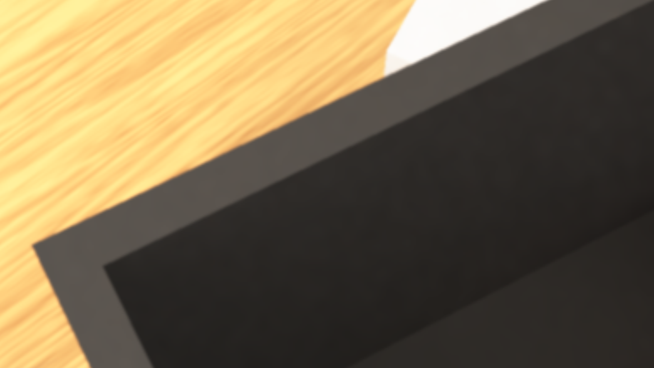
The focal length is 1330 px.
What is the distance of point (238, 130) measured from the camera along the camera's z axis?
559mm

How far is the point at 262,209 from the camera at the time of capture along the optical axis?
1.059 ft

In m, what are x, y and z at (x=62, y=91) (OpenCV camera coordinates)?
(-0.112, -0.039, 0.564)

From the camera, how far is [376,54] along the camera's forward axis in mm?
573

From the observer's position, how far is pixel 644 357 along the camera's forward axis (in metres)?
0.52

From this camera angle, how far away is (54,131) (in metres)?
0.56

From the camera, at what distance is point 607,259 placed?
0.54 metres

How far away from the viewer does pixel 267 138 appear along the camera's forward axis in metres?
0.32

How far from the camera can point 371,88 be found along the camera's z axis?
32.1cm

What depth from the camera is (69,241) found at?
30.5cm
